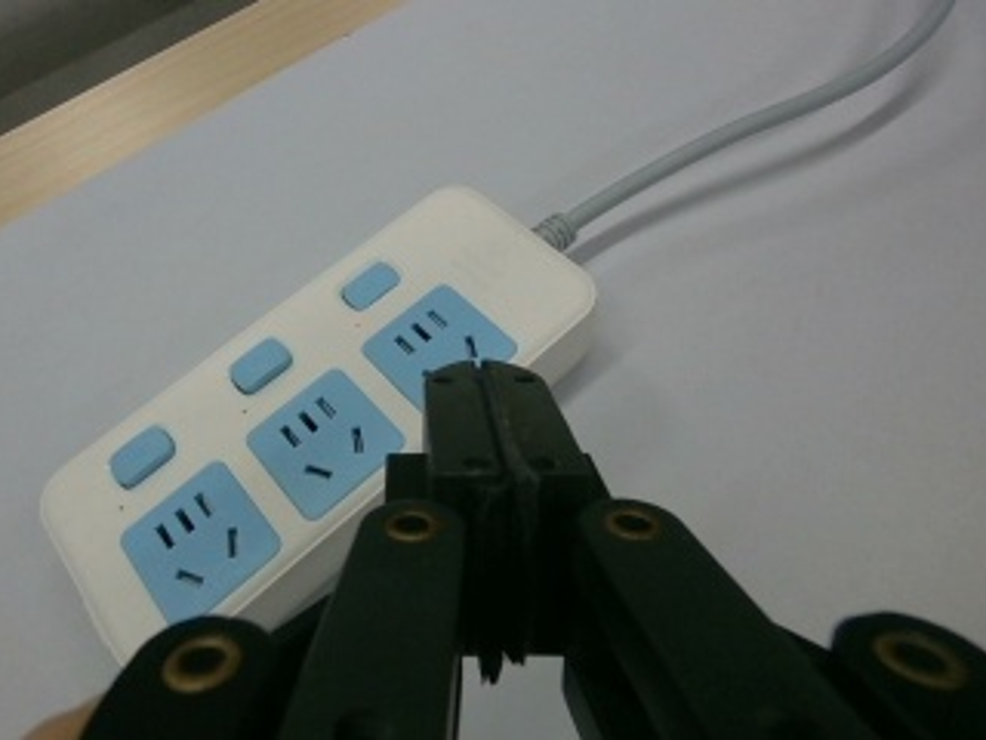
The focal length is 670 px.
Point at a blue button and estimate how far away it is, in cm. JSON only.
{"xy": [146, 454], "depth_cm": 19.0}
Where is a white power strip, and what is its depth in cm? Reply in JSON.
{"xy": [204, 510], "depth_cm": 18.1}
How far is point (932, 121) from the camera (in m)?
0.260
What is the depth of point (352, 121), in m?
0.299
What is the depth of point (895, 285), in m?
0.225
